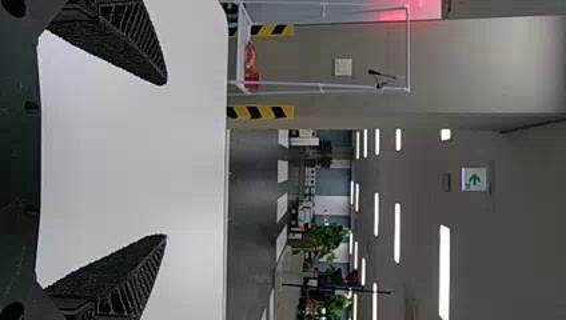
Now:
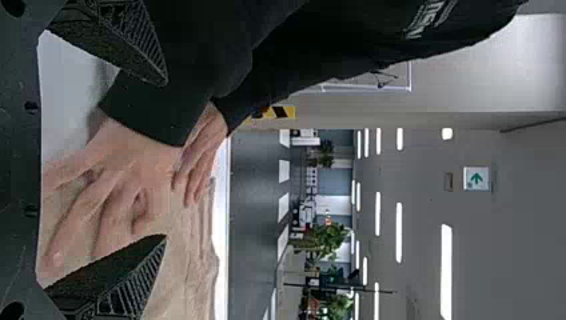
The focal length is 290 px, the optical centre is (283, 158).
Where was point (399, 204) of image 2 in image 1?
[398, 205]
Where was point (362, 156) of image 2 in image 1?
[361, 157]
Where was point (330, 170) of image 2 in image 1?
[328, 170]
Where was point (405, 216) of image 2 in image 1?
[403, 217]
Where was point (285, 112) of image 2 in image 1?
[283, 112]
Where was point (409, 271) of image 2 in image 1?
[407, 271]
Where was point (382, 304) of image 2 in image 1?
[380, 304]
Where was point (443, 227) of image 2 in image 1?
[442, 228]
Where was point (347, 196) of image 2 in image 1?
[346, 196]
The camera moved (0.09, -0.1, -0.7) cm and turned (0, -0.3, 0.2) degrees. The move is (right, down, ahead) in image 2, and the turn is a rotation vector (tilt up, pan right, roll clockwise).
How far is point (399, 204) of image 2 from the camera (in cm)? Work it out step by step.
Match in image 1: (398, 205)
Lens distortion: small
Without the rotation = (398, 205) rotated by (0, 0.3, -0.2) degrees = (400, 205)
Disparity in x = 400 - 399 = 1 px, too small to triangulate
Estimated depth ≈ 618.6 cm
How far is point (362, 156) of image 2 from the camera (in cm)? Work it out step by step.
Match in image 1: (361, 157)
Lens distortion: small
Without the rotation = (361, 157) rotated by (0, 0.3, -0.2) degrees = (363, 157)
Disparity in x = 363 - 362 = 1 px, too small to triangulate
Estimated depth ≈ 845.9 cm
